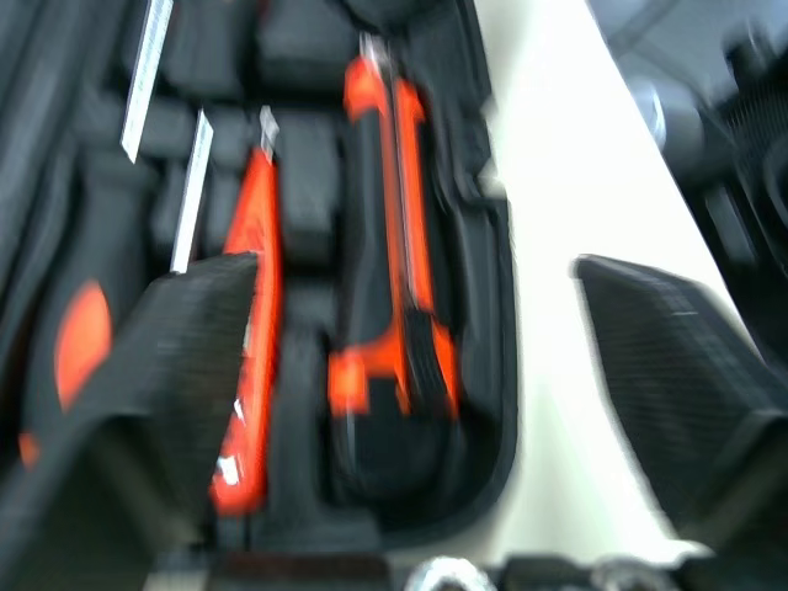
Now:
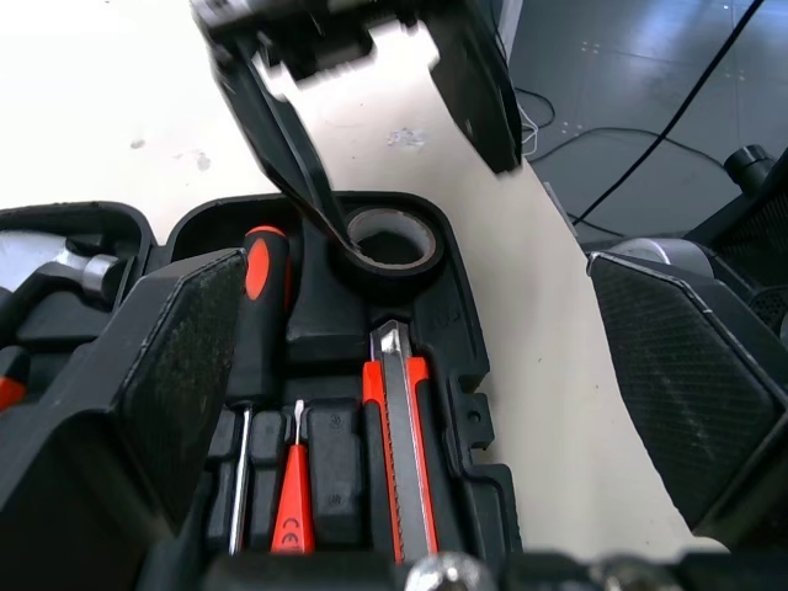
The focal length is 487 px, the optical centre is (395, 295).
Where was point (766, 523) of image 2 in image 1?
on the gripper
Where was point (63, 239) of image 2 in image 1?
out of view
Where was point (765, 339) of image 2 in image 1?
on the gripper
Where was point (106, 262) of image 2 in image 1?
out of view
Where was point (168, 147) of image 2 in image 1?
out of view
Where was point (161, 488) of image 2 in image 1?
on the gripper
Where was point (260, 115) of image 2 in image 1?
out of view
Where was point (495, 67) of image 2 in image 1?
out of view
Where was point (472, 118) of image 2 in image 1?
out of view
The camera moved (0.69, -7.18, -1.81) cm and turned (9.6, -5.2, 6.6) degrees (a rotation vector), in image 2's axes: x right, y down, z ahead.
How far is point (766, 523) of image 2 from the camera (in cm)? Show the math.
In image 1: it moves with the camera, so can't triangulate
Estimated depth ≈ 6.0 cm
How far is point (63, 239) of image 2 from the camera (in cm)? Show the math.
In image 1: out of view, so can't triangulate
Estimated depth ≈ 23.9 cm
